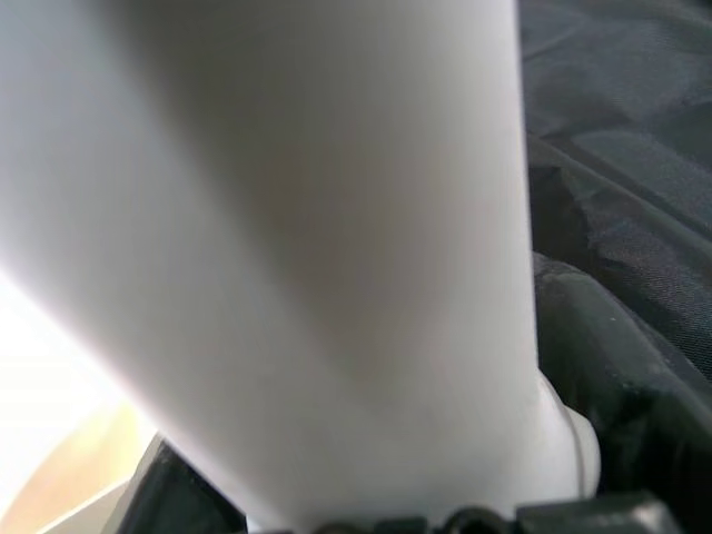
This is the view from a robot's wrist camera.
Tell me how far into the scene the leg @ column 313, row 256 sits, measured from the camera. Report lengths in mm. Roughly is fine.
52
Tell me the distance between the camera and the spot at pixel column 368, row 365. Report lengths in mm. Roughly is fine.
60
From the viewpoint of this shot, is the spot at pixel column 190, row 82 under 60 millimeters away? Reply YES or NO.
YES
